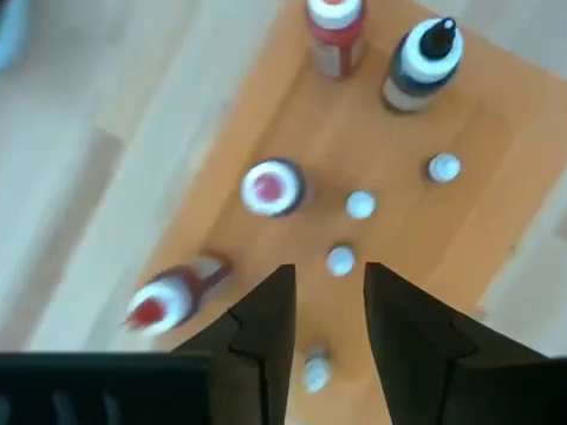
**Question:** Needed: the hand-frame displacement taking the fingertips to the red-topped bottle at (x=333, y=27).
a. 1 centimeter to the right, 8 centimeters up, 12 centimeters forward b. 1 centimeter to the right, 8 centimeters down, 12 centimeters forward
**Answer:** a

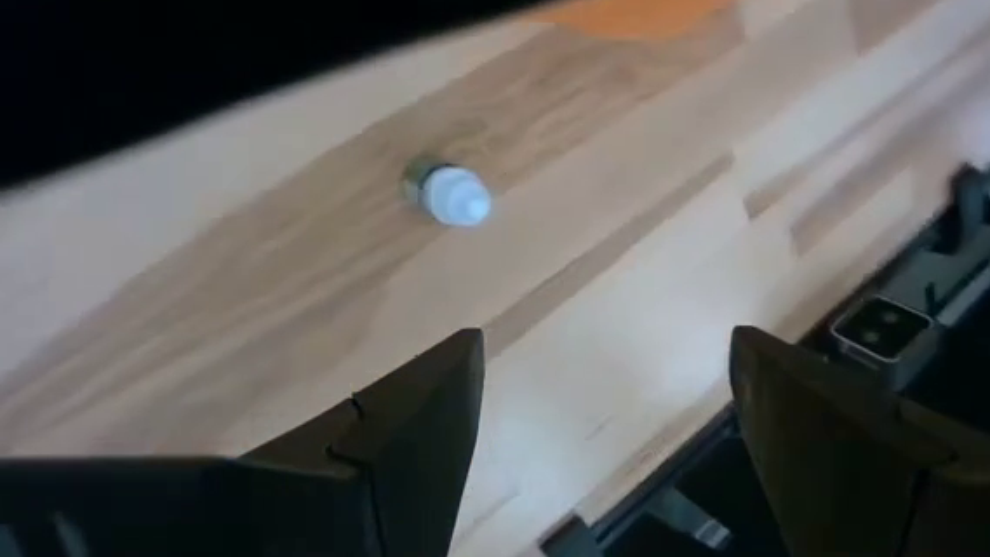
**Question:** Needed: the hand-frame displacement taking the fingertips to the lone bottle at (x=449, y=195).
a. 4 centimeters to the right, 1 centimeter up, 7 centimeters forward b. 4 centimeters to the left, 1 centimeter up, 7 centimeters forward
**Answer:** b

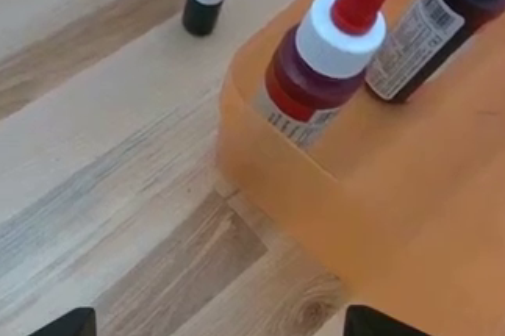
**Question:** Needed: the hand-frame displacement taking the fingertips to the tray at (x=426, y=161).
a. 13 centimeters to the left, 0 centimeters up, 18 centimeters forward b. 13 centimeters to the right, 0 centimeters up, 18 centimeters forward
**Answer:** b

